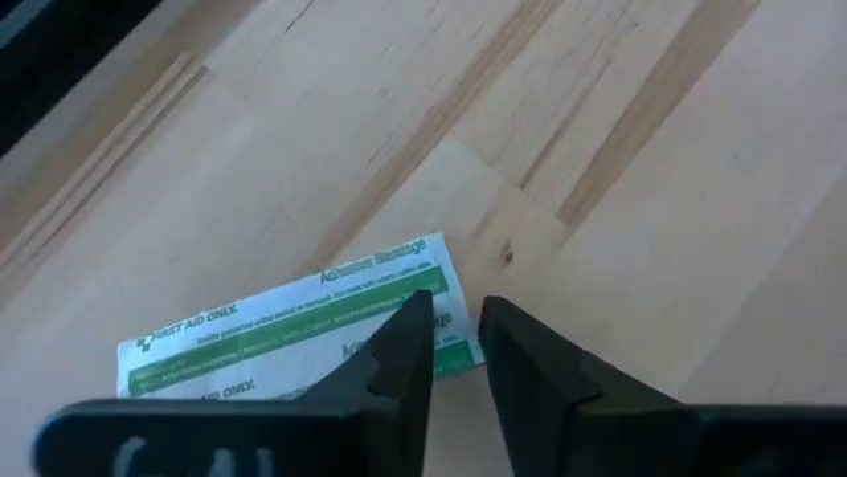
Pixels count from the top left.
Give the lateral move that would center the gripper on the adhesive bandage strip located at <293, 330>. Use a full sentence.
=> The left/right displacement of the adhesive bandage strip located at <293, 330> relative to the tool tip is 3.7 centimetres to the left.
